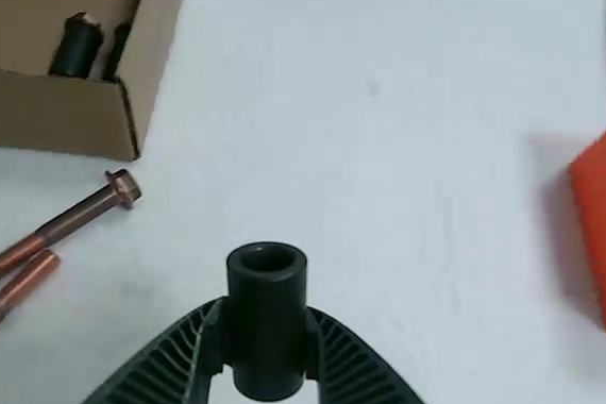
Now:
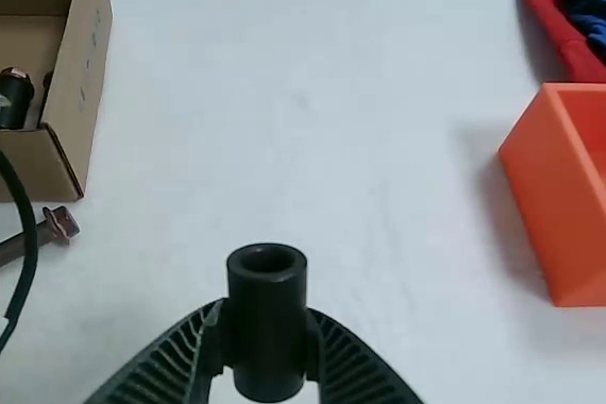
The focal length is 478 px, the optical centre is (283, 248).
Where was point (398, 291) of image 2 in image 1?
[445, 297]
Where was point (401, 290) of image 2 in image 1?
[449, 296]
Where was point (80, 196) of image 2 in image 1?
[136, 156]
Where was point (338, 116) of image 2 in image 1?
[406, 106]
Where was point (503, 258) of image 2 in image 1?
[558, 279]
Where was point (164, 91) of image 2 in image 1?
[231, 57]
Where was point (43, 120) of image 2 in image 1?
[116, 74]
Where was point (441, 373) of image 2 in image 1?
[479, 387]
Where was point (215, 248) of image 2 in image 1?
[266, 226]
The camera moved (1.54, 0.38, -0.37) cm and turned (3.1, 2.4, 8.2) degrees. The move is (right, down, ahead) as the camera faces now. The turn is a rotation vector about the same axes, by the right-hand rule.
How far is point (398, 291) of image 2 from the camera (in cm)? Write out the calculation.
Same point in image 1: (445, 297)
Lens distortion: small
With the camera's turn undone = (445, 297) rotated by (-3.1, -2.4, -8.2) degrees = (431, 300)
Shift in x = 431 - 398 = 33 px
Pixels from centre = 431 - 283 = 148 px
Depth = (focal length · move right - pixels from centre · move ahead) / shift = (478 · 1.54 - 148 · (-0.37)) / 33 = (736.12 - (-54.76)) / 33 = 790.88 / 33 = 24.0 cm
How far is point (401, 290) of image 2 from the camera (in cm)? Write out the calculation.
Same point in image 1: (449, 296)
Lens distortion: small
With the camera's turn undone = (449, 296) rotated by (-3.1, -2.4, -8.2) degrees = (435, 299)
Shift in x = 435 - 401 = 34 px
Pixels from centre = 435 - 283 = 152 px
Depth = (focal length · move right - pixels from centre · move ahead) / shift = (478 · 1.54 - 152 · (-0.37)) / 34 = (736.12 - (-56.24)) / 34 = 792.36 / 34 = 23.3 cm
